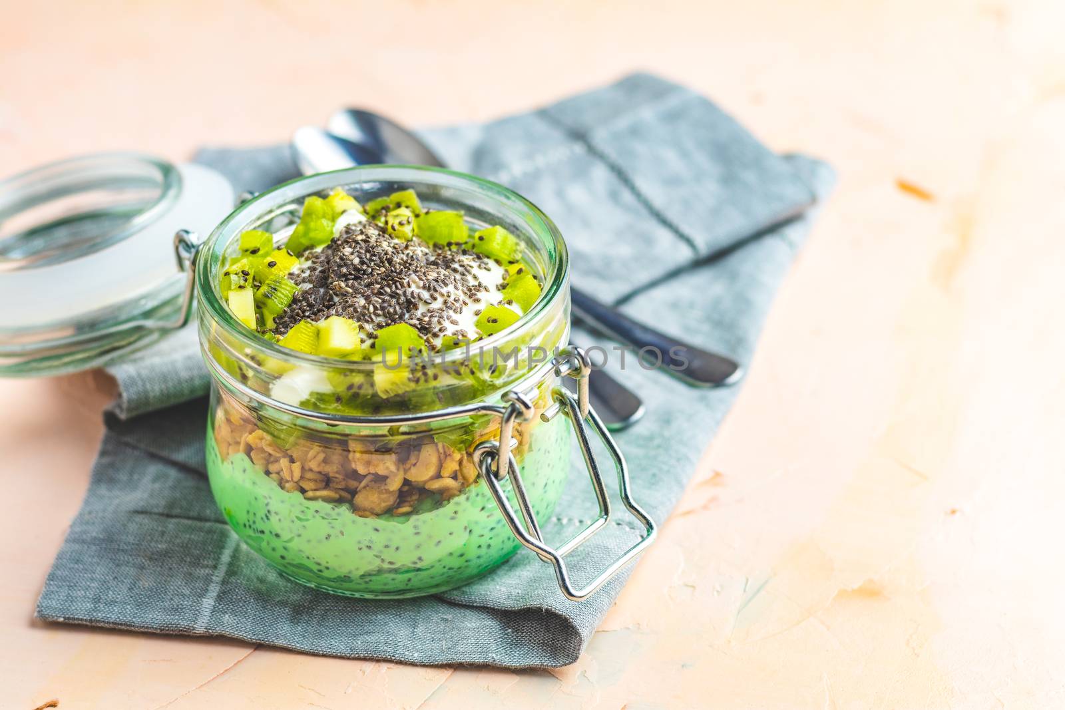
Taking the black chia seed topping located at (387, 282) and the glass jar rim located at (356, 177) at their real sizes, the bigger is the glass jar rim.
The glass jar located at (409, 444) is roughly 11 centimetres across.
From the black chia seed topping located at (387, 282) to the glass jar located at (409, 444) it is 5 centimetres.
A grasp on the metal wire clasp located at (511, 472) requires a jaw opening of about 4 centimetres.
